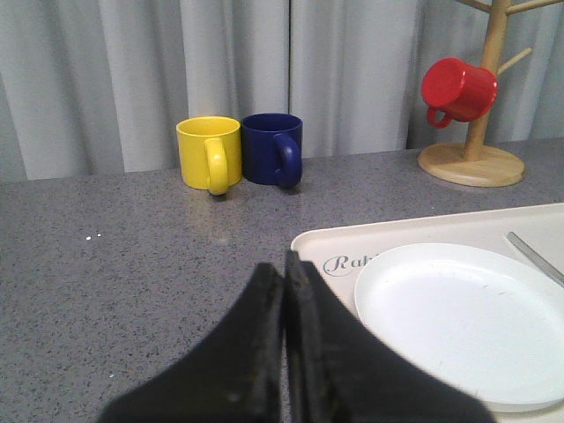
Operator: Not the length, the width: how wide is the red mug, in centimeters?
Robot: The estimated width of the red mug is 9.3 cm.
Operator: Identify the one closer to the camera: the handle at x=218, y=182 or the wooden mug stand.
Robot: Looking at the handle at x=218, y=182 and the wooden mug stand, what sits nearer the lens is the handle.
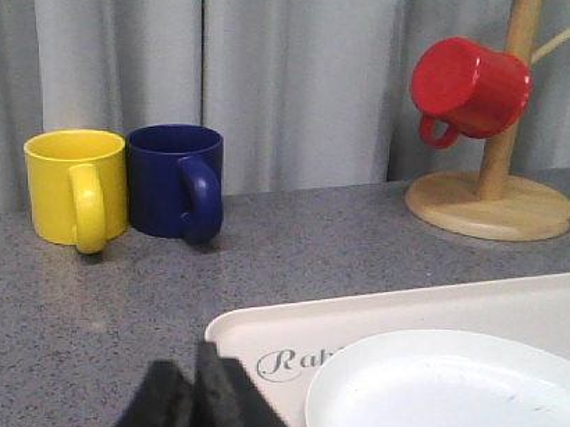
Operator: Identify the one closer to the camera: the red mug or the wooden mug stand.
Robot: Looking at the red mug and the wooden mug stand, what sits nearer the lens is the red mug.
